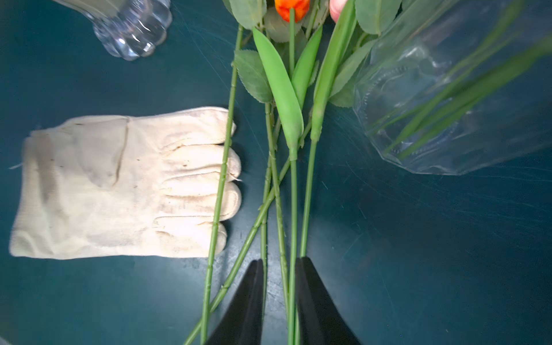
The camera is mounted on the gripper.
deeper of point (297, 250) and point (197, 29) ... point (197, 29)
point (305, 113) z distance from camera ... 19.3 cm
point (305, 113) ↔ the loose stems at (294, 209) distance ... 8.8 cm
